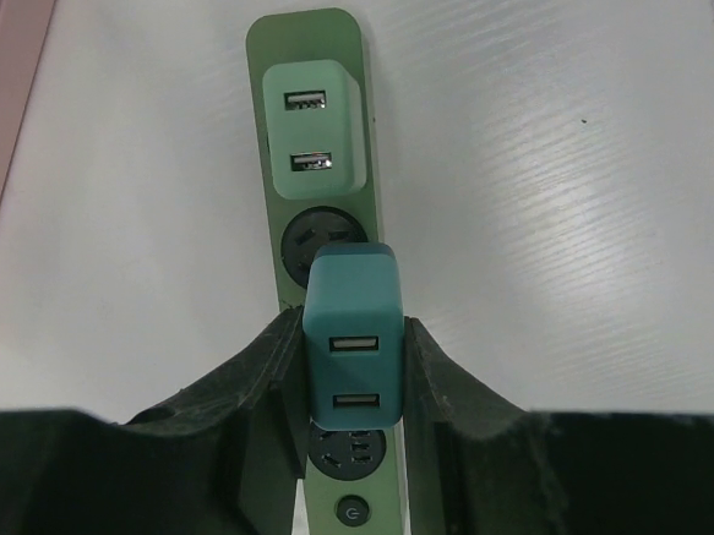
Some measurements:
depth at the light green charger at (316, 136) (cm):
14.3
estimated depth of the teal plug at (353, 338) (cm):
12.3
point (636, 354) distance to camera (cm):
22.3
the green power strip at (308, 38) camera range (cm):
18.2
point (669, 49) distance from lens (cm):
19.4
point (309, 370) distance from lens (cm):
12.2
